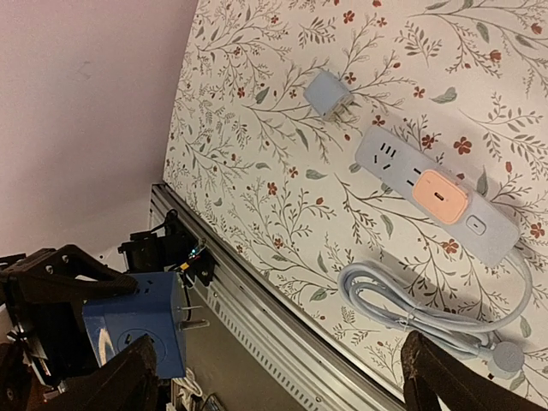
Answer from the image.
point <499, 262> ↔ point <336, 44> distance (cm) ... 29
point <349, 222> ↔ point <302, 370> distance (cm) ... 25
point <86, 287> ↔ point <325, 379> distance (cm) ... 36
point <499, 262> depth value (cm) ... 19
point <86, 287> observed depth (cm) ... 15
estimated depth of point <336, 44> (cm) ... 31
